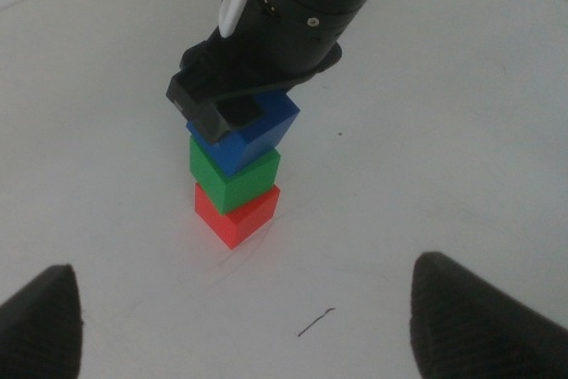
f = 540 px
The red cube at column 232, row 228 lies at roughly 43.2 centimeters from the camera.
